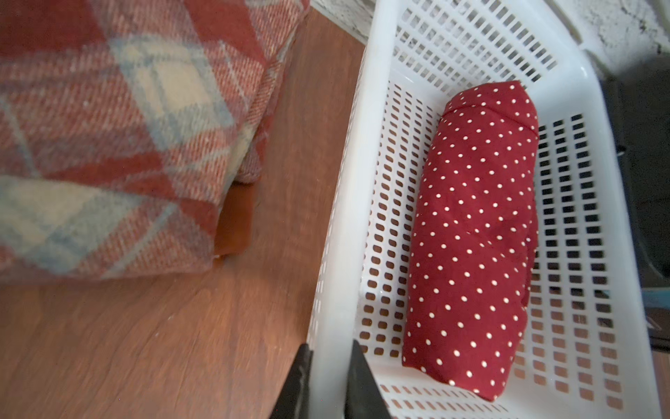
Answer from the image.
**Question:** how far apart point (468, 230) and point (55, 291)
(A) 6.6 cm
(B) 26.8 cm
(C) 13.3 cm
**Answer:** B

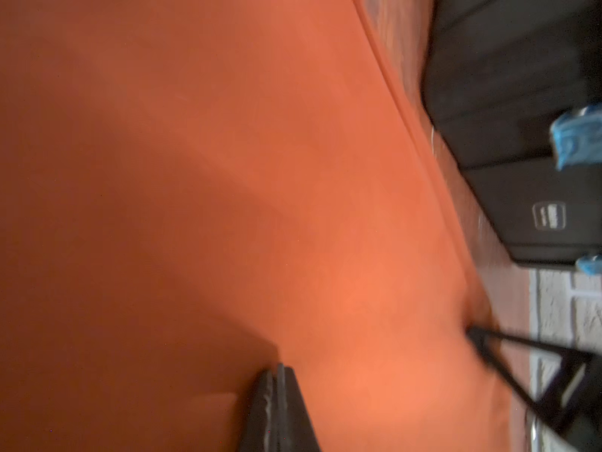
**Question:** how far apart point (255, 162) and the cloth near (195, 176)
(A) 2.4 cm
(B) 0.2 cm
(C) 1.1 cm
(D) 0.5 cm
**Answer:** A

